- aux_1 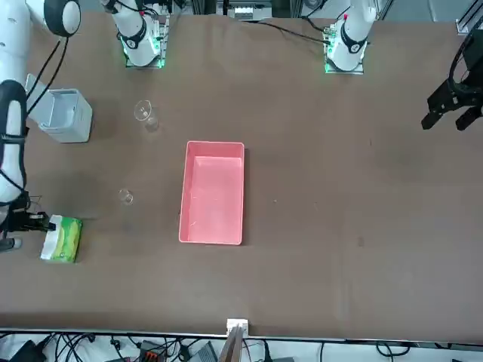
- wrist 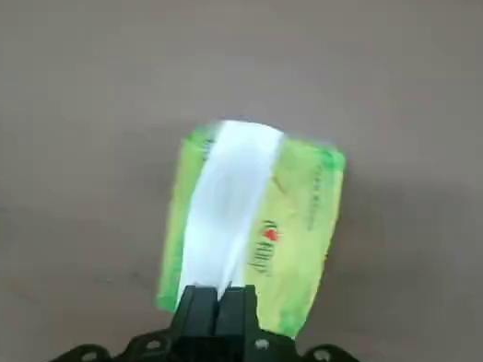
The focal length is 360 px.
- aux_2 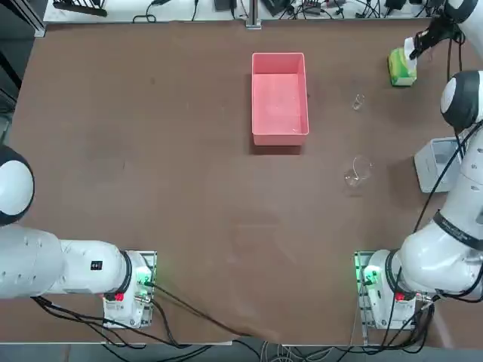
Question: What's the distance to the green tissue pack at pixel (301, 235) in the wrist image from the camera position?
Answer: Approx. 8.6 inches.

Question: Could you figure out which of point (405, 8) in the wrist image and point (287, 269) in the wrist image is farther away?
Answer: Point (405, 8) in the wrist image.

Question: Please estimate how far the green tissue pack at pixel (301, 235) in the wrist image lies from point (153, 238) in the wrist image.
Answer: Approx. 5.2 inches.

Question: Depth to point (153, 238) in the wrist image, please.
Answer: Approx. 11.5 inches.

